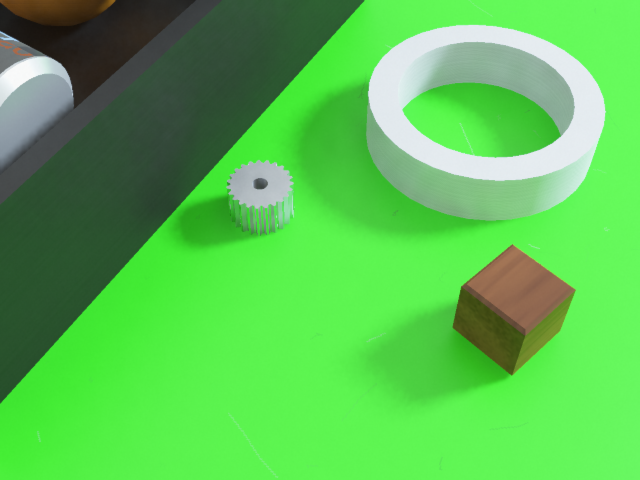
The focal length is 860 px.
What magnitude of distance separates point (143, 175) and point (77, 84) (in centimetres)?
10.6

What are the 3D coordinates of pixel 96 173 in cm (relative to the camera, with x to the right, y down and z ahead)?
(-7.8, -2.3, 30.0)

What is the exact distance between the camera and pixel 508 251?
31.0 cm

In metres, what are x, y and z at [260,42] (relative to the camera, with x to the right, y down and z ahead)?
(-0.026, -0.085, 0.370)

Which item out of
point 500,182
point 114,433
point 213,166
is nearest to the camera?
point 114,433

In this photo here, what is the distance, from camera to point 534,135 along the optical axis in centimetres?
39.0

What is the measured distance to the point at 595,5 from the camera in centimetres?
45.4

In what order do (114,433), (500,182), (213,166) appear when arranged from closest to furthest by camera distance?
(114,433) → (500,182) → (213,166)

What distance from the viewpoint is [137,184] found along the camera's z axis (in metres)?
0.326

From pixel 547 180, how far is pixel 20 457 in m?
0.223

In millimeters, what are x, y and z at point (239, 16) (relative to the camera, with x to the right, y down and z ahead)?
(-32, -90, 346)

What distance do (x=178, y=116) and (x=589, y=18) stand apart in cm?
23.6

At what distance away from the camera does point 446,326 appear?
323 mm

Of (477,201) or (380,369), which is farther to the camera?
(477,201)

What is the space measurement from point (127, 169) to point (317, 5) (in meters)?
0.143

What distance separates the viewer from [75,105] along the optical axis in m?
0.398

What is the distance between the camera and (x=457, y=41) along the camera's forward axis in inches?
15.57

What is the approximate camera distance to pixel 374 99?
369mm

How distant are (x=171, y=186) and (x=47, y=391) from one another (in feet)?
0.313

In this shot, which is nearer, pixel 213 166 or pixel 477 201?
pixel 477 201

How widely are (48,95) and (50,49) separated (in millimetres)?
143

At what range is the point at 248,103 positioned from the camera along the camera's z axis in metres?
0.382

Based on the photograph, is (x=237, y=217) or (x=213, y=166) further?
(x=213, y=166)
